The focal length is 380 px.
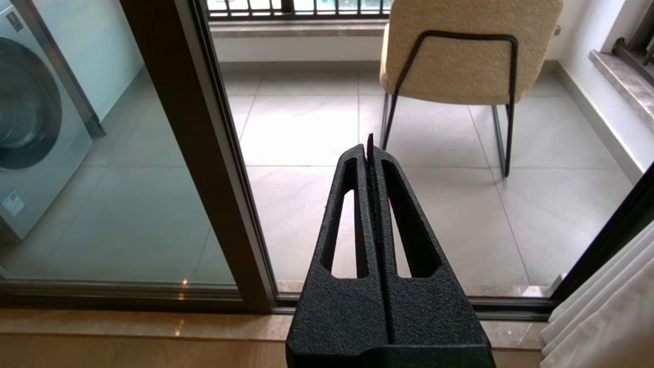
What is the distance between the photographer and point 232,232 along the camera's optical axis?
3.072 ft

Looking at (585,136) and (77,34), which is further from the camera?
(585,136)

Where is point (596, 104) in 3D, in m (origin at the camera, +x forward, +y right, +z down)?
(1.881, 1.357, -0.401)

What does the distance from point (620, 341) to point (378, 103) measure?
1567mm

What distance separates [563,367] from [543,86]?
173.3 centimetres

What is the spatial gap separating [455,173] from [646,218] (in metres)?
0.908

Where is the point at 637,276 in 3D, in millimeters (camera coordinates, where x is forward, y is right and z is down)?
(737, 614, 183)

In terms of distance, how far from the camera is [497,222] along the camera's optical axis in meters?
1.516

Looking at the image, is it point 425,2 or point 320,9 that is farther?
point 320,9

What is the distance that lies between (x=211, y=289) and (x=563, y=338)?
3.361 ft

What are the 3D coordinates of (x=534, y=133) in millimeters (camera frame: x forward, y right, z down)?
(1892, 1041, -254)

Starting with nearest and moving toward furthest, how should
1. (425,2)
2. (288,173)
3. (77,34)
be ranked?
1. (77,34)
2. (425,2)
3. (288,173)

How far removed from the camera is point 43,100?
689 millimetres

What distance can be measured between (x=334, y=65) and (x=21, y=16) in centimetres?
189.9

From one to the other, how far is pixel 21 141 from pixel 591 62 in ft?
7.693

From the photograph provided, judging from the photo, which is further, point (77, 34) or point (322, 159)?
point (322, 159)

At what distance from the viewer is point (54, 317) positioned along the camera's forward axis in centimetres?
128.0

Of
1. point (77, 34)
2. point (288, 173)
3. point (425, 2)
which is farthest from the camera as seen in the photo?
point (288, 173)

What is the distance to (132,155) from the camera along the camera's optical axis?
30.99 inches

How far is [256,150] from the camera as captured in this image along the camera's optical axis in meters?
1.854

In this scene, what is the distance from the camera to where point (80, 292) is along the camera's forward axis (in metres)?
1.251

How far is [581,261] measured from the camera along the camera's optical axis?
1062mm

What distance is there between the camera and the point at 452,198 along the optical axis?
161.4cm
